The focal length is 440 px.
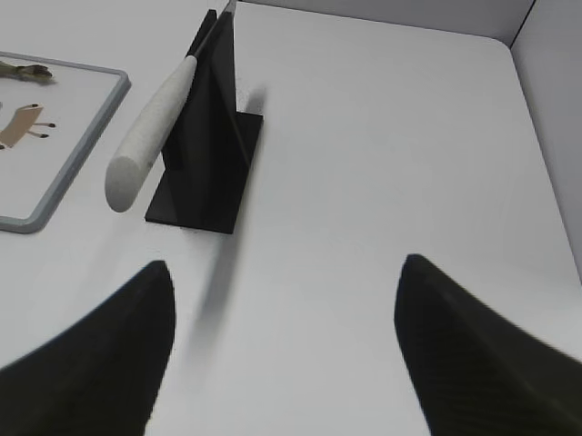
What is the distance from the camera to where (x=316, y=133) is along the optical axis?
0.479 m

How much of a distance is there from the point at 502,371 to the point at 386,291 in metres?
0.303

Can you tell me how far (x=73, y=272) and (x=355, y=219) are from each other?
241 millimetres

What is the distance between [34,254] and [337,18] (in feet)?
1.597

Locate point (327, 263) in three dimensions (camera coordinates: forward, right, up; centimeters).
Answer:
(38.0, 3.0, -5.4)

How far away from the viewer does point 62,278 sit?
1.158 ft

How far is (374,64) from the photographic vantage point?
1.866ft

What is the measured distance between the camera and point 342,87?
534 mm

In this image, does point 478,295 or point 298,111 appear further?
point 298,111

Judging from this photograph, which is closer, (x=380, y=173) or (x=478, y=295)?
(x=478, y=295)

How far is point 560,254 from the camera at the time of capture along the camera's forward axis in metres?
0.406

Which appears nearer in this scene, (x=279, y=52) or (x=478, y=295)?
(x=478, y=295)

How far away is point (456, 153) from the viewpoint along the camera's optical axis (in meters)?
0.477

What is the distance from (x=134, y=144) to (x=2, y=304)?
0.192m

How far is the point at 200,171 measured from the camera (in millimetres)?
367

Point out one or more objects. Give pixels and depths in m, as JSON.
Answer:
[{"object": "stand", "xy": [214, 154], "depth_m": 0.403}, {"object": "knife handle", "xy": [150, 127], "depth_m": 0.258}, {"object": "side wall", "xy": [555, 109], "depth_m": 0.492}]

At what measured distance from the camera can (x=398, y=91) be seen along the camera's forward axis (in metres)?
0.538

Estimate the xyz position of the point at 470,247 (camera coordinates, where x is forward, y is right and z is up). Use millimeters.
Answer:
(403, 160, -42)
